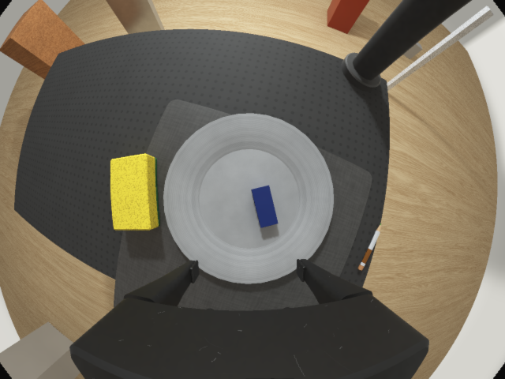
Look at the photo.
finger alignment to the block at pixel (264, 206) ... 25 mm right and 47 mm up
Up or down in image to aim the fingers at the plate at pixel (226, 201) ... up
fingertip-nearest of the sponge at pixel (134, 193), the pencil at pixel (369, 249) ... the sponge
